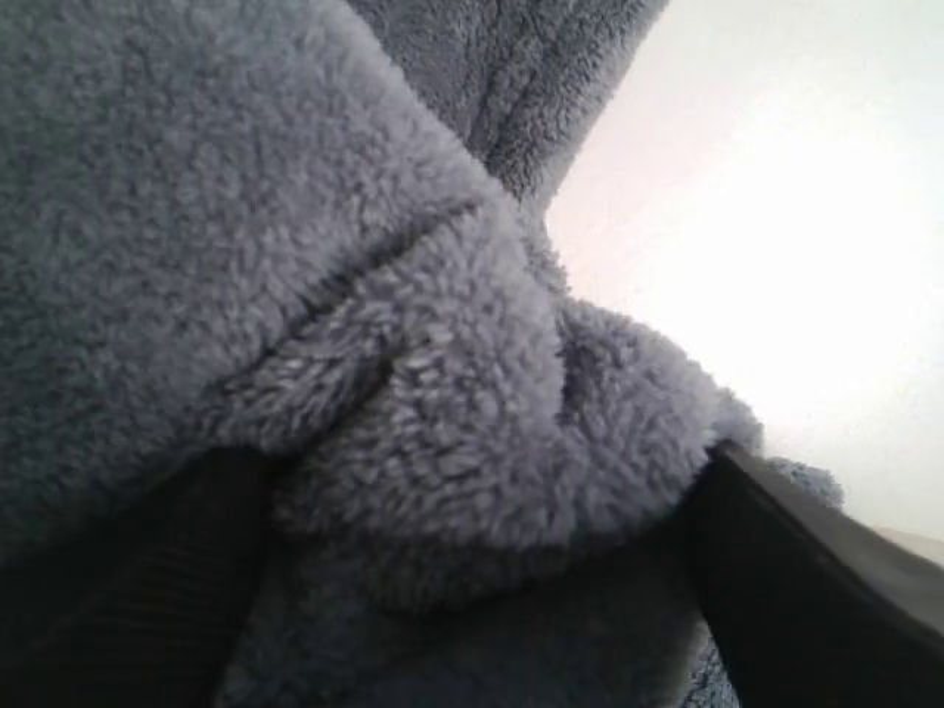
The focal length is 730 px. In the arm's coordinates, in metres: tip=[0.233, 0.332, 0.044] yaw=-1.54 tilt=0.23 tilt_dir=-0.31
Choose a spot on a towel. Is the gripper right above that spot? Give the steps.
Towel: at (444, 400)
Spot straight below the gripper: (480, 529)
Gap right in the picture ≈ -0.008 m
Gap up in the picture ≈ 0.027 m
Picture right, in the arm's axes = (cos(yaw), sin(yaw)) = (cos(-1.54), sin(-1.54)) = (0.031, -1.000)
Picture up, in the arm's axes = (-sin(yaw), cos(yaw)) = (1.000, 0.031)
Move = gap right * picture right + gap up * picture up = -0.008 * (0.031, -1.000) + 0.027 * (1.000, 0.031) = (0.027, 0.009) m
New position = tip + move = (0.233, 0.332) + (0.027, 0.009) = (0.260, 0.341) m
Length of the move = sqrt(0.027^2 + 0.009^2) = 0.028 m
Lined up (within 0.02 m)? 0.028 >= 0.02, so no
